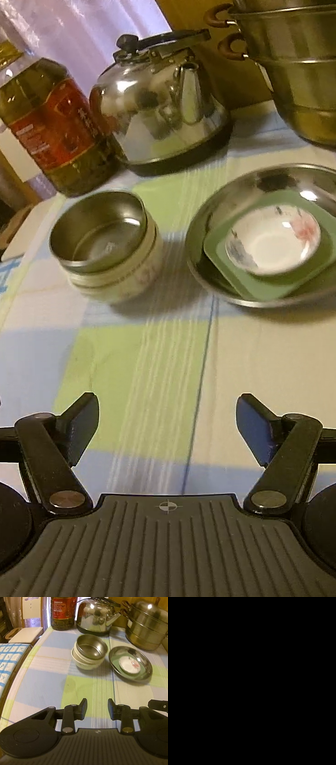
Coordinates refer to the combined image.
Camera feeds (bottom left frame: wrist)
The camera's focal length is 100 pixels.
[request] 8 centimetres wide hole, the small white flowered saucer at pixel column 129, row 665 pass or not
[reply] nope
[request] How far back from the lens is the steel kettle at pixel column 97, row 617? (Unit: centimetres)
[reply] roughly 49.0 centimetres
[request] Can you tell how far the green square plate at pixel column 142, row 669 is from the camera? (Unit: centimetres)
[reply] roughly 44.3 centimetres
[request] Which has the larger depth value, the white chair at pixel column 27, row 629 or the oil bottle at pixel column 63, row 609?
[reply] the white chair
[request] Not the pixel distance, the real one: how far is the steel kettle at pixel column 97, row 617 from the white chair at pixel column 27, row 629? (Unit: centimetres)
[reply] roughly 120.5 centimetres
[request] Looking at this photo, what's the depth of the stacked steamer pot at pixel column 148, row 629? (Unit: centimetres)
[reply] roughly 46.0 centimetres
